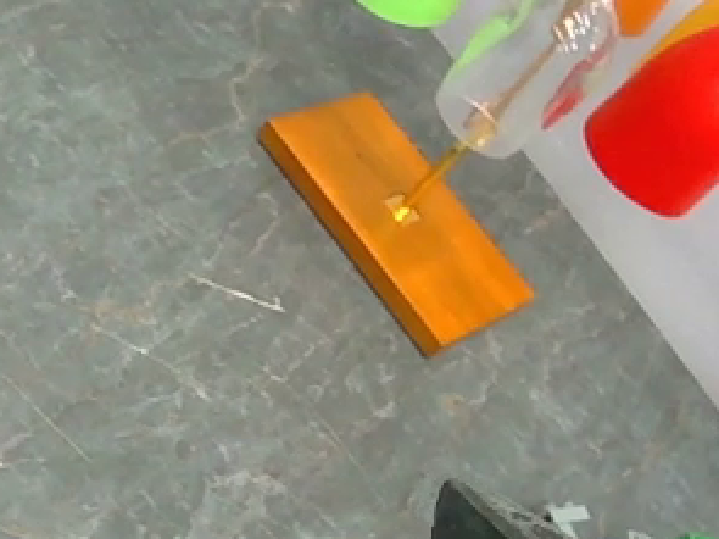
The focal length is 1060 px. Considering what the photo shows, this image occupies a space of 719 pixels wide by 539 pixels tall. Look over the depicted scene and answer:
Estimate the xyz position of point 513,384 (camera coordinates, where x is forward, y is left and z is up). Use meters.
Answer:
(0.799, -0.107, -0.085)

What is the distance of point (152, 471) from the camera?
58.8 centimetres

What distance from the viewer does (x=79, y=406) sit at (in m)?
0.588

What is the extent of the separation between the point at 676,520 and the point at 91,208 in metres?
0.473

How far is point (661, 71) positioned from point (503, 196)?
298 mm

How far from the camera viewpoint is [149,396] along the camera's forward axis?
61.8 centimetres

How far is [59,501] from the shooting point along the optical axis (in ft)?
1.791

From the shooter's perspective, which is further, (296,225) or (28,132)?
(296,225)

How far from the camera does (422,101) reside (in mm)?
956

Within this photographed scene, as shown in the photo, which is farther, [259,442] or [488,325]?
[488,325]

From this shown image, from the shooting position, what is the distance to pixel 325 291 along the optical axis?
751 millimetres

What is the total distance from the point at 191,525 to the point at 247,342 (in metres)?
0.144

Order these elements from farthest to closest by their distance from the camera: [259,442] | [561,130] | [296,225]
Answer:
[561,130] > [296,225] > [259,442]

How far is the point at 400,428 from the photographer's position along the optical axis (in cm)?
71.2

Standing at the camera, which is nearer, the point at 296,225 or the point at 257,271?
the point at 257,271

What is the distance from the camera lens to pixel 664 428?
861 millimetres

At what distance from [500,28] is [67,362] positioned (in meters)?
0.305

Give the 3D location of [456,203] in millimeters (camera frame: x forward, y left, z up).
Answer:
(854, -70, 49)

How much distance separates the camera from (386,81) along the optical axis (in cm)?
94.6

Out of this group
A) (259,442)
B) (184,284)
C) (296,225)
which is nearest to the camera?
(259,442)

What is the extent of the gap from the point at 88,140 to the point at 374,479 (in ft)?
0.981

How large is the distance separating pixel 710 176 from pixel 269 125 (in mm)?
305

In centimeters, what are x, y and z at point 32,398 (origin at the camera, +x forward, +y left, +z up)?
(57.4, 18.5, -7.2)
